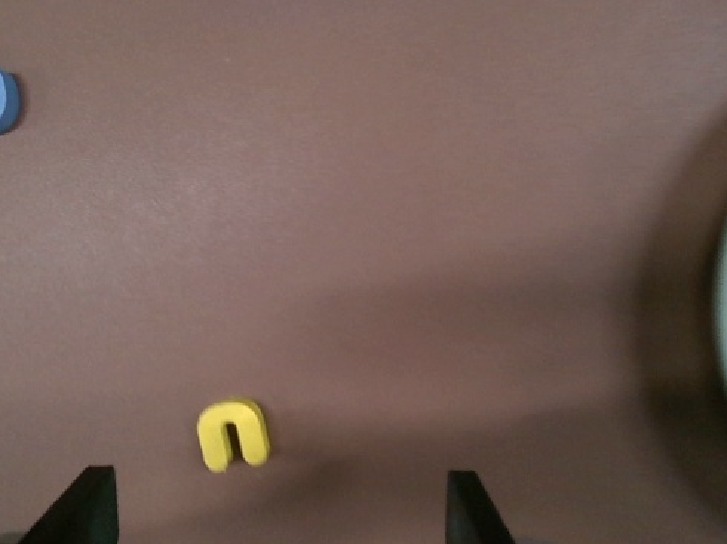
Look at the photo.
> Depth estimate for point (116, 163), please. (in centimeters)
Depth: 20.6 centimeters.
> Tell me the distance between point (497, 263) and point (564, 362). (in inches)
Around 1.7 inches, point to point.
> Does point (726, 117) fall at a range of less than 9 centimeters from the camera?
no
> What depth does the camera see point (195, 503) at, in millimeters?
Estimated at 212 millimeters.
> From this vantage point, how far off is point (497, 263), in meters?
0.207 meters, roughly.
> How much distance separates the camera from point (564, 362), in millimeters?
Its depth is about 209 millimeters.
